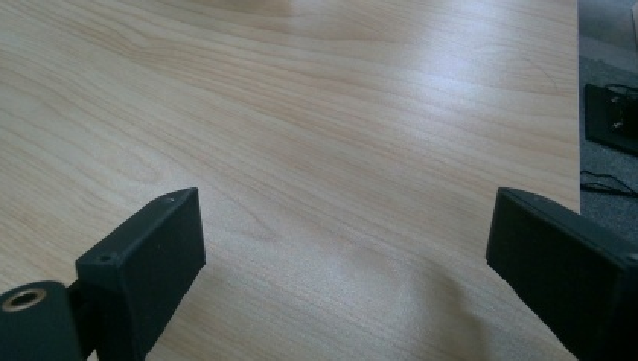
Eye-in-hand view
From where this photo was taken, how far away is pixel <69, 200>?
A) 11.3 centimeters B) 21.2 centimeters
A)
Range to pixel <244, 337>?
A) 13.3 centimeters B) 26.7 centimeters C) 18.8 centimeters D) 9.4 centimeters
D)
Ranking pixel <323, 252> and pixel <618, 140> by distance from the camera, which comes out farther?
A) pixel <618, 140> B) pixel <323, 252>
A)
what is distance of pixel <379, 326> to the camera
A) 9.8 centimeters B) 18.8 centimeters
A)
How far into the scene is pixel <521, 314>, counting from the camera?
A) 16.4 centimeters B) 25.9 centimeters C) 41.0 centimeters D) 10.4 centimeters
D)
